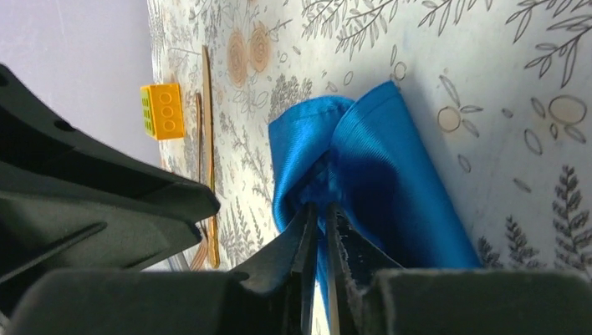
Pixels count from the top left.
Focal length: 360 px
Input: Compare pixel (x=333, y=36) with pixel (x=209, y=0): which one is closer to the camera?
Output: Pixel (x=333, y=36).
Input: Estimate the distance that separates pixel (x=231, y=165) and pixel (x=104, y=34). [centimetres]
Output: About 42.0cm.
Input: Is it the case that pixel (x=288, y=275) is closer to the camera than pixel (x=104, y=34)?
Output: Yes.
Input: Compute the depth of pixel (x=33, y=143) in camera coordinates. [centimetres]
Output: About 16.5cm.
